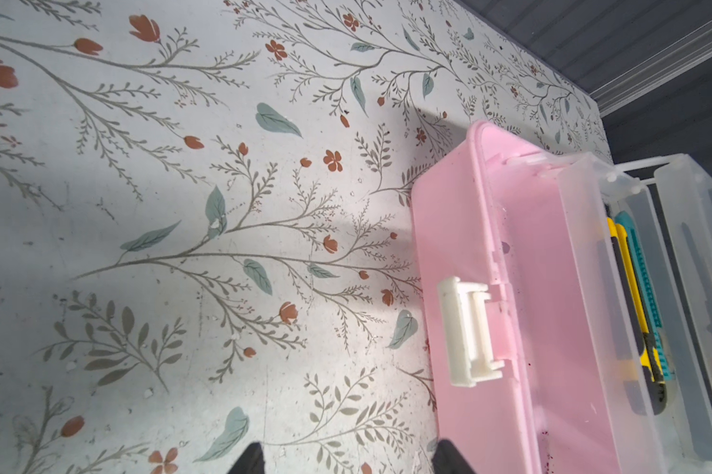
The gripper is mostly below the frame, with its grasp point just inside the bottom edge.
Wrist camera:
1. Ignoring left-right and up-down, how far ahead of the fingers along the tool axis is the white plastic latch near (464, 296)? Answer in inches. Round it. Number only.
3
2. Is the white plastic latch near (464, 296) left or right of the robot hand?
right
